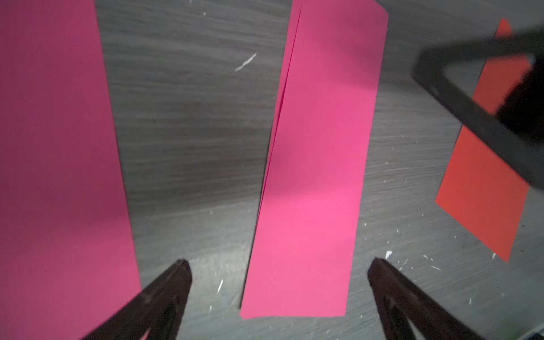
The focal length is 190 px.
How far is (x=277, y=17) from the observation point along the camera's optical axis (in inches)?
6.53

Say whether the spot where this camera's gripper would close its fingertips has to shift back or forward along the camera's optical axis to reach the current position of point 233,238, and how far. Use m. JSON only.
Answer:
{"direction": "forward", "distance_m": 0.061}

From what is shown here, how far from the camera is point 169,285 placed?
0.08 m

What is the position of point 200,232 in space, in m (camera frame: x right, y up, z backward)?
(-0.059, -0.050, -0.147)

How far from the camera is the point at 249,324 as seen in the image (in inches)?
6.38

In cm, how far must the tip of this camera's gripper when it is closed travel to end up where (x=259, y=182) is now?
7.8

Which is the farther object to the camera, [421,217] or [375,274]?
[421,217]

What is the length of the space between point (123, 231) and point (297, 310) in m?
0.16

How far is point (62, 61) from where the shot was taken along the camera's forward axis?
11.8 centimetres

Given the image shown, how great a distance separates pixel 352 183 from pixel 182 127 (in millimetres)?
166

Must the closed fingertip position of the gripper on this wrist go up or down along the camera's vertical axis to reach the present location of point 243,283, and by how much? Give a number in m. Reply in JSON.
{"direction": "down", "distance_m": 0.043}

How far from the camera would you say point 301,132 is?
17.6 cm

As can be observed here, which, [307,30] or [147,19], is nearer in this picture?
[147,19]

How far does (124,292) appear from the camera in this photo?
131mm

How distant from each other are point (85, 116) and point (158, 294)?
0.12 meters

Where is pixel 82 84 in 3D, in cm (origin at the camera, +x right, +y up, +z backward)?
(-12.4, 4.8, -12.1)

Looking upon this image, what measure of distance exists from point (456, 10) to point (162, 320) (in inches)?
16.72

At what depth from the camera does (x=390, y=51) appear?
0.699 feet

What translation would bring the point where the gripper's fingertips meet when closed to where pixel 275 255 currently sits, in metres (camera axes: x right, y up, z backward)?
(-0.001, -0.025, -0.074)

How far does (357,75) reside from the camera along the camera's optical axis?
7.78 inches

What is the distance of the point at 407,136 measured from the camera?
22.5 centimetres

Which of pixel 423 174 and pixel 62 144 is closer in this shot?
pixel 62 144

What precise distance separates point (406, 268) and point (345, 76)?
0.22 meters

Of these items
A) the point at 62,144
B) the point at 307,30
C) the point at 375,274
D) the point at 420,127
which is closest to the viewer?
the point at 375,274

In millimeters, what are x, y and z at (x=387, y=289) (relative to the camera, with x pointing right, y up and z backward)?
(48, -51, -83)

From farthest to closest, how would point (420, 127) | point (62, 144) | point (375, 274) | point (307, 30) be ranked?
point (420, 127) > point (307, 30) > point (62, 144) > point (375, 274)
